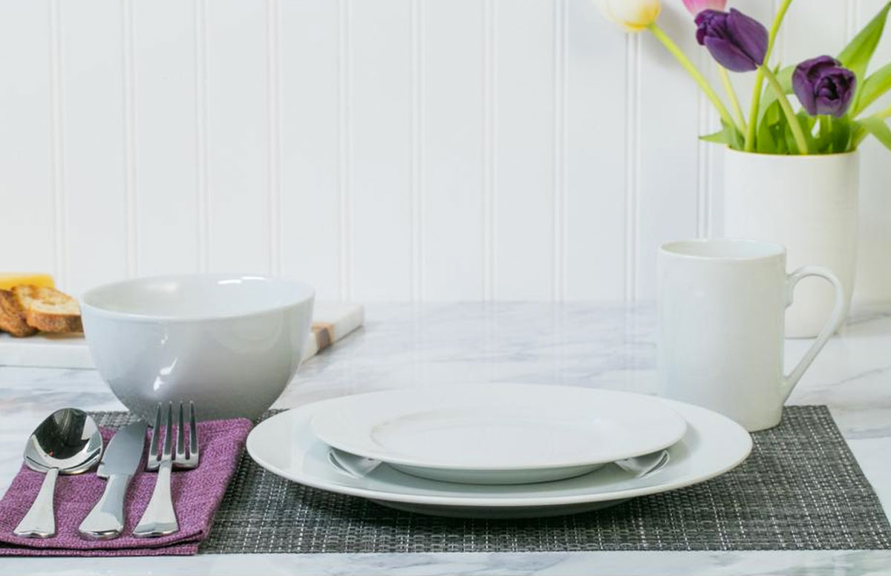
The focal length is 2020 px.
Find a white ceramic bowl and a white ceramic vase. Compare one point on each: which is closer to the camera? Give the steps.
White ceramic bowl: pixel (199, 340), depth ≈ 121.5 cm
White ceramic vase: pixel (798, 220), depth ≈ 150.3 cm
Compare the depths: 121.5 < 150.3
Closer to the camera: white ceramic bowl
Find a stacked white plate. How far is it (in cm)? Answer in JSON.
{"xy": [500, 447], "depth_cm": 112.3}
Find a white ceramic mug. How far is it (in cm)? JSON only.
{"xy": [731, 326], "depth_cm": 122.5}
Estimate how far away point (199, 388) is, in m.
1.231
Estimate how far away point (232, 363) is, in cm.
123.0
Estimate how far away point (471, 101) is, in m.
1.687
